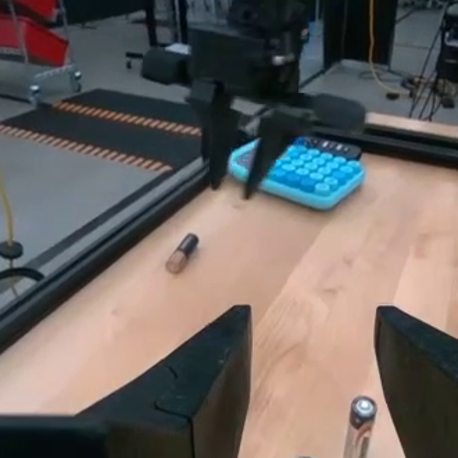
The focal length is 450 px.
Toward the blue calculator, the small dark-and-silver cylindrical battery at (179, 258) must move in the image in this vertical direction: up.
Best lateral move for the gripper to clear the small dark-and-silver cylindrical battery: right.
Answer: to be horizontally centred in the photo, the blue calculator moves left.
